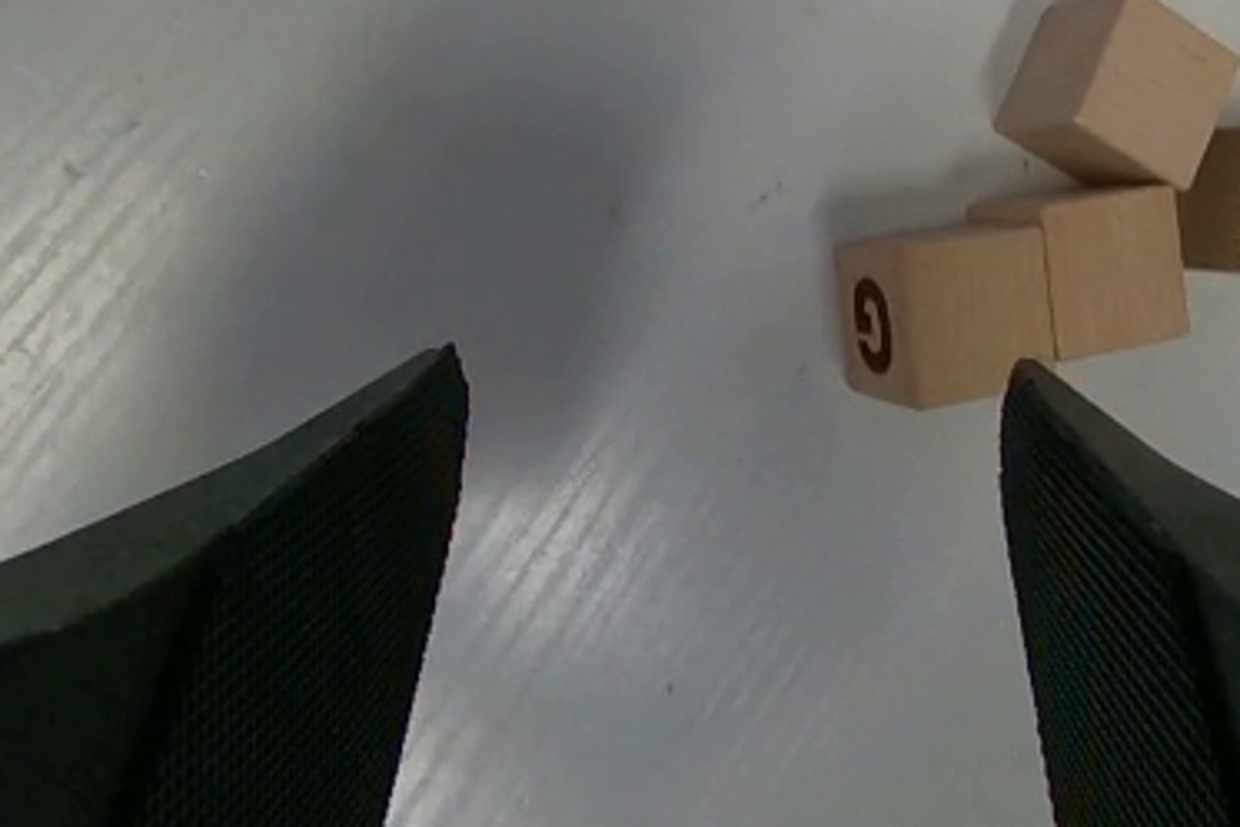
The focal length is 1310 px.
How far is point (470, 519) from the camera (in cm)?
23.0
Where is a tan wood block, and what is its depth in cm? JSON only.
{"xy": [939, 303], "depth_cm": 23.1}
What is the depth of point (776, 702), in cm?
25.1
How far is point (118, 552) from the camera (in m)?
0.088
